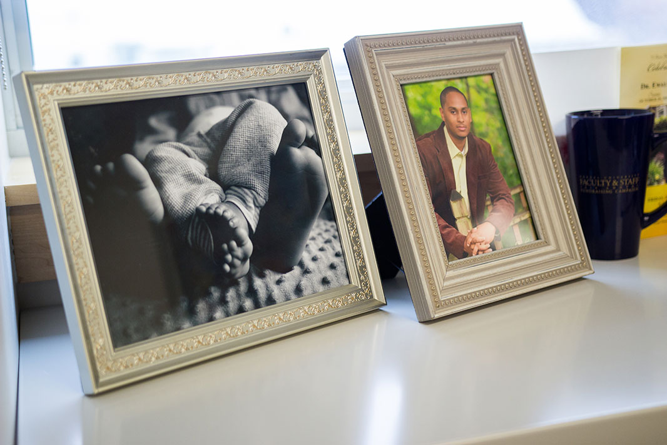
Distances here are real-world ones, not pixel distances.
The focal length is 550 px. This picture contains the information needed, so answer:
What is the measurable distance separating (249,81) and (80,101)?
186 mm

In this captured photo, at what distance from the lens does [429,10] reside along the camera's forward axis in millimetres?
1033

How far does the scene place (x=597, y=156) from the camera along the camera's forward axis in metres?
0.82

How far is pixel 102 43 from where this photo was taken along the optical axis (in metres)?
0.88

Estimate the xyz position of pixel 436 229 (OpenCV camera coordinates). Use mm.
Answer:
(127, 8, 672)

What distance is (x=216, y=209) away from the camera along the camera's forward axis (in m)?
0.60

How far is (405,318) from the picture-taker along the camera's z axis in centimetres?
67

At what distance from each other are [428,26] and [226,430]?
2.77 feet

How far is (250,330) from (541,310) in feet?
1.16

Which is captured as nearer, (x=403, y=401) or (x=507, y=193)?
(x=403, y=401)

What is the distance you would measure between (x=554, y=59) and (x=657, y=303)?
1.77 feet

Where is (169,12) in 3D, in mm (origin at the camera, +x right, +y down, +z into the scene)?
(-269, -345, 900)

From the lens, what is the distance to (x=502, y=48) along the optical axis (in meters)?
0.78

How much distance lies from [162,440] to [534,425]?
0.98 ft

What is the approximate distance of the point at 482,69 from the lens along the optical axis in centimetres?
76

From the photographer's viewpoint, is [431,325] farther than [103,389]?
Yes

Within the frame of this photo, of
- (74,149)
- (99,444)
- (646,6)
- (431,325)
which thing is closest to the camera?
(99,444)

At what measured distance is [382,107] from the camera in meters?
0.67

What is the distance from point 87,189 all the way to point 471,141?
18.7 inches

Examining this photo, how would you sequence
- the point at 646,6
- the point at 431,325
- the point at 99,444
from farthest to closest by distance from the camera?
1. the point at 646,6
2. the point at 431,325
3. the point at 99,444

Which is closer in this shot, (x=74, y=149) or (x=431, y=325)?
(x=74, y=149)

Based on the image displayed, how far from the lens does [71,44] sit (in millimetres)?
869

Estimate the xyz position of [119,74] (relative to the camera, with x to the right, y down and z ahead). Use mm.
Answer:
(-223, -155, 571)
